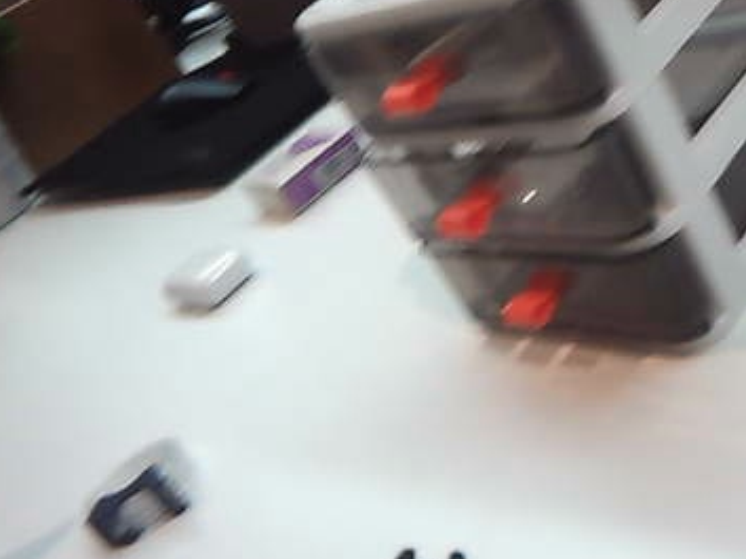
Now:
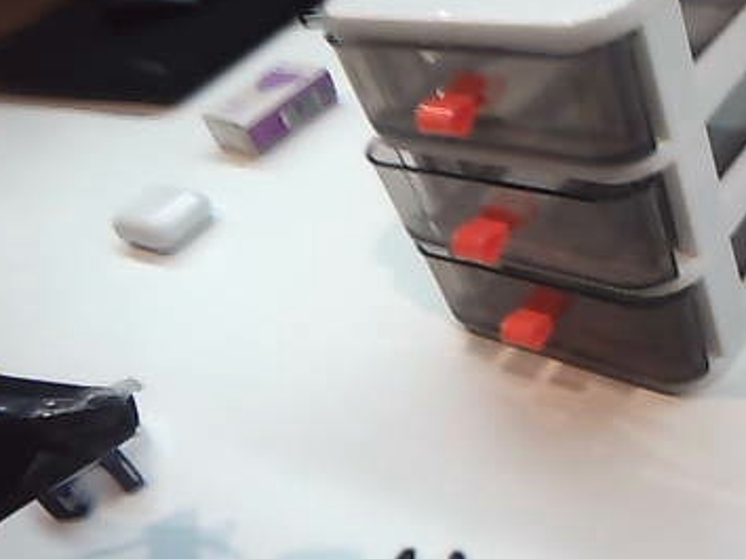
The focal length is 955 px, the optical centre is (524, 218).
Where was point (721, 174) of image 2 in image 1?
[696, 128]
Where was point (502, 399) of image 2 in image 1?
[518, 386]
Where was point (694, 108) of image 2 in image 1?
[646, 57]
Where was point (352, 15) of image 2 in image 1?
[321, 21]
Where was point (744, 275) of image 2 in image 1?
[742, 231]
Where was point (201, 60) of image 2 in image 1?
[243, 141]
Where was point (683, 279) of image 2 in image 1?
[665, 229]
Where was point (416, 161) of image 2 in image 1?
[402, 153]
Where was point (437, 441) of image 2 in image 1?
[455, 431]
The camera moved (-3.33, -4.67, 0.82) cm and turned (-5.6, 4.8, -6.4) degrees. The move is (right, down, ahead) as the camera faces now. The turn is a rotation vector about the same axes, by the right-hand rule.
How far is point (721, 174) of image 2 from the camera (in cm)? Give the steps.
Same point in image 1: (696, 128)
Lens distortion: small
With the camera's turn undone = (696, 128) rotated by (5.6, -4.8, 6.4) degrees = (630, 50)
Disparity in y = 50 - 174 = -124 px
Pixels from centre = 50 - 218 = -168 px
Depth = (focal length · move down - pixels from centre · move ahead) / disparity = (955 · (-4.67) - (-168) · 0.82) / (-124) = (-4459.85 - (-137.76)) / (-124) = -4322.09 / (-124) = 34.9 cm
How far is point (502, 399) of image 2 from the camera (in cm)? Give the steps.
Same point in image 1: (518, 386)
Lens distortion: small
With the camera's turn undone = (518, 386) rotated by (5.6, -4.8, 6.4) degrees = (425, 286)
Disparity in y = 286 - 399 = -113 px
Pixels from centre = 286 - 218 = 68 px
Depth = (focal length · move down - pixels from centre · move ahead) / disparity = (955 · (-4.67) - 68 · 0.82) / (-113) = (-4459.85 - 55.76) / (-113) = -4515.61 / (-113) = 40.0 cm
